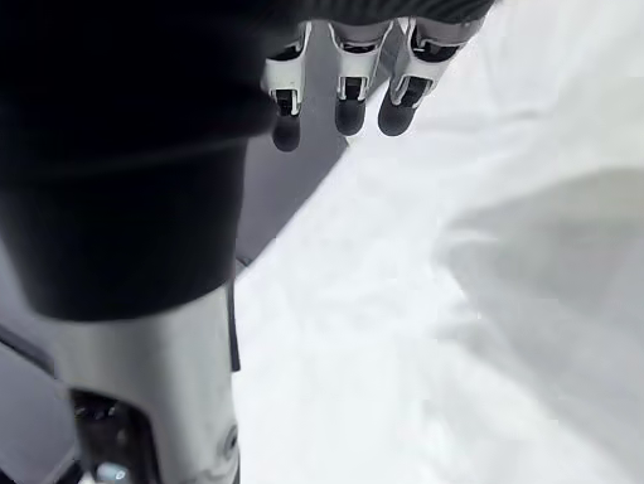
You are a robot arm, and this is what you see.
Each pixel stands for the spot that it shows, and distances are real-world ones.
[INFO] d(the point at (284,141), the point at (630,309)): 13 centimetres.
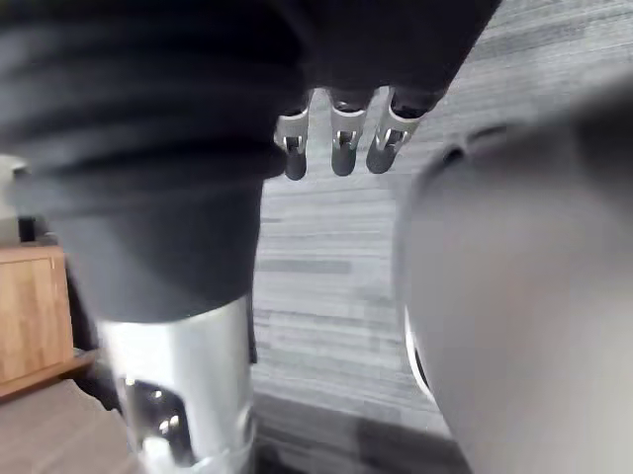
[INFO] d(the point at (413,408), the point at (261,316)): 40 centimetres.
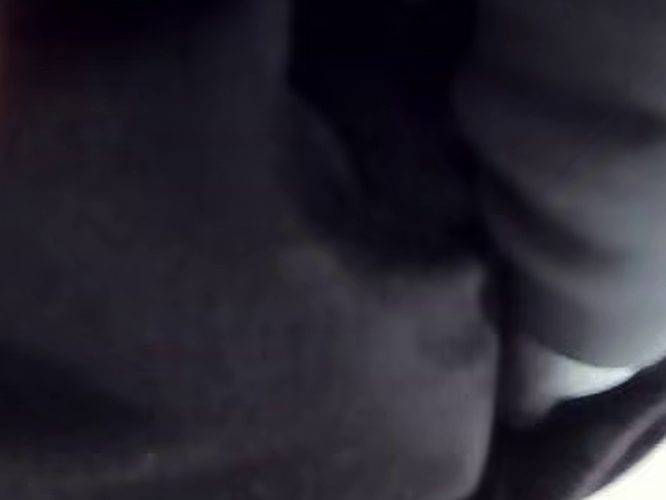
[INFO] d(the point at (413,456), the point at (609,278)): 3 centimetres.
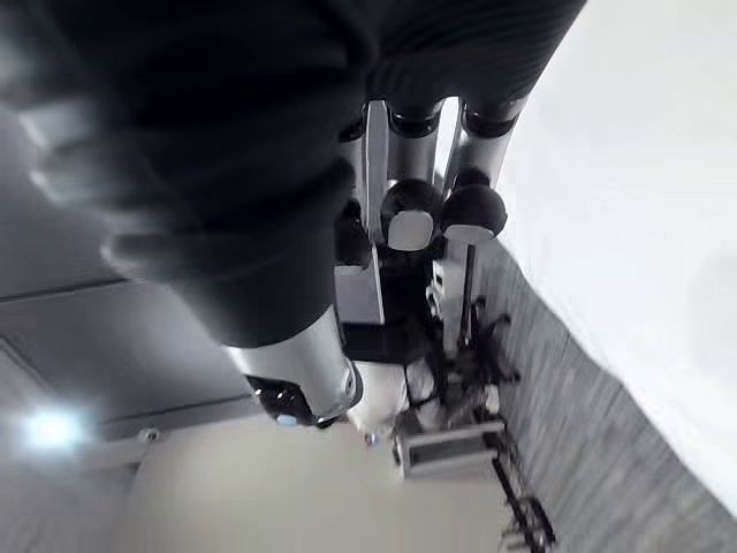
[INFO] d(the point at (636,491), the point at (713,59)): 141 centimetres.
